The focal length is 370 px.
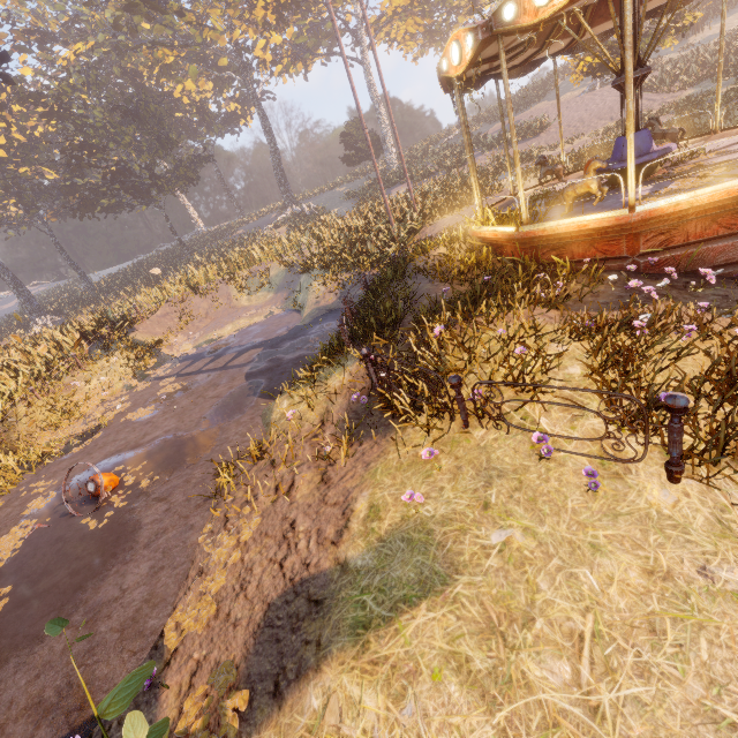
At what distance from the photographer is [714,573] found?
262 centimetres

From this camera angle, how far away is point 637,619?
253 centimetres

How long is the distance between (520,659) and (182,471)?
22.1 feet

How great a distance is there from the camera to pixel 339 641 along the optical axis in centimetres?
316

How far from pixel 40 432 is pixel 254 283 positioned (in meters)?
11.6

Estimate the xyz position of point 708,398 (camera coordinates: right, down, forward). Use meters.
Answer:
(3.61, 0.31, 3.92)

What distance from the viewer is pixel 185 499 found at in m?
6.43

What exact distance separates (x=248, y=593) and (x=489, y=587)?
8.96 feet

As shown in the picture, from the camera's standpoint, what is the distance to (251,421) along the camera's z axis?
8.23m

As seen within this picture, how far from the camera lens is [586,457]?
3.76m

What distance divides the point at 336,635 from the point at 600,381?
3.90m

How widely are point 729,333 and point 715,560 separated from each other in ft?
11.0

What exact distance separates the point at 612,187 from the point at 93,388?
17.9m

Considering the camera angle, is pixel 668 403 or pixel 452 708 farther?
pixel 668 403

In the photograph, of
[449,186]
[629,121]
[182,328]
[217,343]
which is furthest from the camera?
[449,186]

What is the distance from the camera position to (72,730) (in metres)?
3.63

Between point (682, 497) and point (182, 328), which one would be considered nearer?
point (682, 497)

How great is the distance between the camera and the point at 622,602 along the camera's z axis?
264cm

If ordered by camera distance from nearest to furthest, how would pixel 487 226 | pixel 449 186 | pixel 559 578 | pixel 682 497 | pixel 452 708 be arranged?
pixel 452 708
pixel 559 578
pixel 682 497
pixel 487 226
pixel 449 186

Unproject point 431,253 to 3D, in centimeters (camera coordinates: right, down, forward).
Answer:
(188, -347, 1106)

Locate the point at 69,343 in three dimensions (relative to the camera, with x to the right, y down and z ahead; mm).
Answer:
(-12576, -1090, 15508)

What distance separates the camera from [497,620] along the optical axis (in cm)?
278

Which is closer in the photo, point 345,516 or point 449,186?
point 345,516
